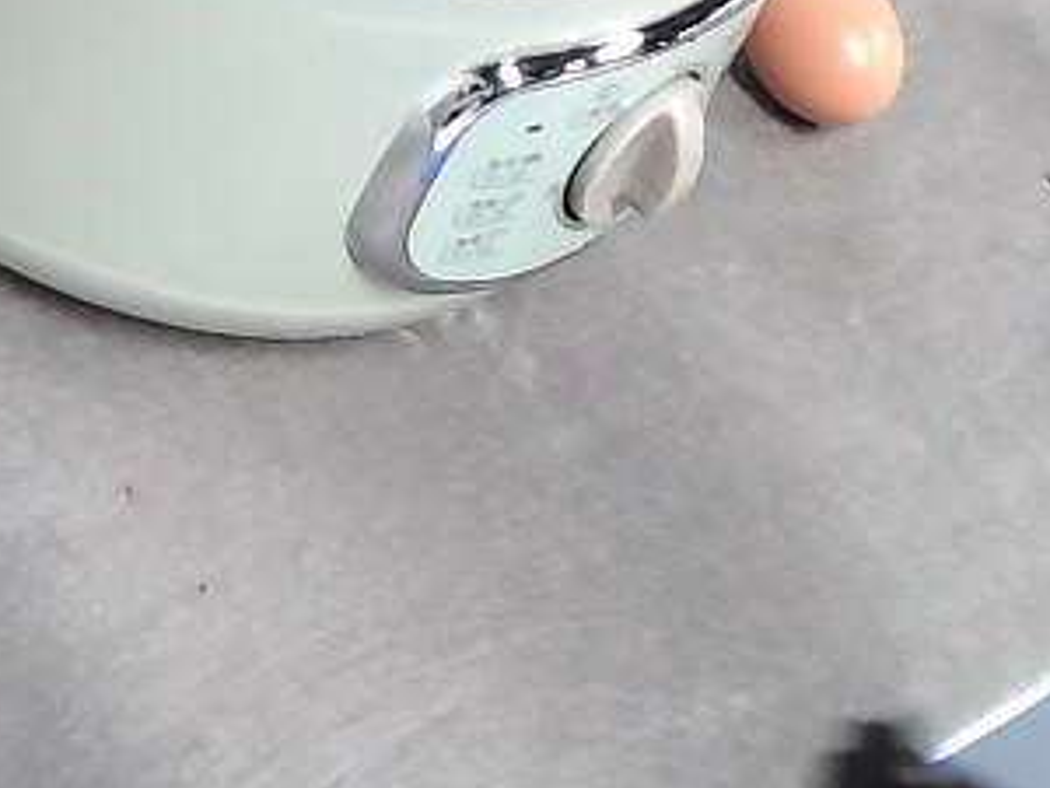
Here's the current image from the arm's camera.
If a cloth is pulled across the picture starting from the left edge, which gets covered first: the knob or the egg at (x=831, y=36)? Answer in JSON.
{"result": "the knob"}
A graduated filter darkens the photo progressively toward its top edge. Which of the egg at (x=831, y=36) or the knob gets darkened more? Answer in JSON.
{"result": "the egg"}
Putting the knob and the egg at (x=831, y=36) in a lunchbox without changing their sideways order in the image, on which side does the knob end up: left or right? Answer in JSON.
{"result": "left"}
